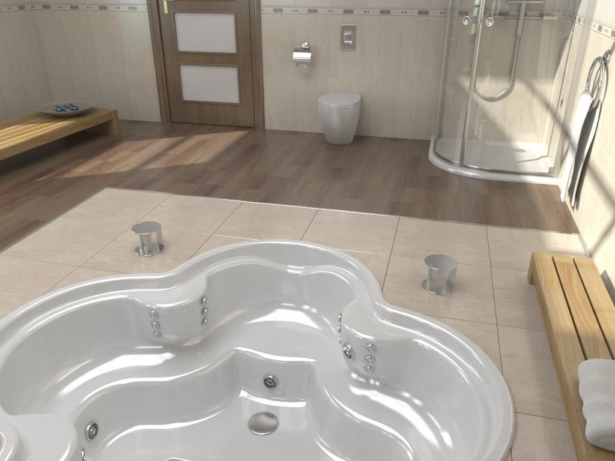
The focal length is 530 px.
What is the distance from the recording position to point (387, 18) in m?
4.34

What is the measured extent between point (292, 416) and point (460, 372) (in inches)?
37.4

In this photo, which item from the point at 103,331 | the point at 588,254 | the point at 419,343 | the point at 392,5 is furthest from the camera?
the point at 392,5

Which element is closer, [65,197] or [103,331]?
[103,331]

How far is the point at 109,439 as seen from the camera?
248 centimetres

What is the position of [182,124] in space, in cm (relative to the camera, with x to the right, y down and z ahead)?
(-121, -103, 516)

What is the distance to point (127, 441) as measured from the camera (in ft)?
8.14

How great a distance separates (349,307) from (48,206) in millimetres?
2101

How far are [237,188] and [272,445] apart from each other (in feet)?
5.82

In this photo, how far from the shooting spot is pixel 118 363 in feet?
8.46

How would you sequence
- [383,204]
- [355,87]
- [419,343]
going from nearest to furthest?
[419,343], [383,204], [355,87]

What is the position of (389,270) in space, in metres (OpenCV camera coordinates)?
(0.41, 0.20, 2.63)

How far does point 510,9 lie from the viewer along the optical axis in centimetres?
333

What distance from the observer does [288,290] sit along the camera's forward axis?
9.61ft

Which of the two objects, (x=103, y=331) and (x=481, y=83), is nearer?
(x=103, y=331)

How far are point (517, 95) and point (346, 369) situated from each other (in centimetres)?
220

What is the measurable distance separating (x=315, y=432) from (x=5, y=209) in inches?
92.4

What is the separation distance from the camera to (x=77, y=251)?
2.82m

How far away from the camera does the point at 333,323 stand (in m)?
2.81

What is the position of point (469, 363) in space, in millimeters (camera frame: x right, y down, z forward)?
(628, 516, 2065)

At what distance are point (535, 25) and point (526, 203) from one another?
111 centimetres

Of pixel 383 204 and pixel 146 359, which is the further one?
pixel 383 204

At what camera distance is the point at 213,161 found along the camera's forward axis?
163 inches
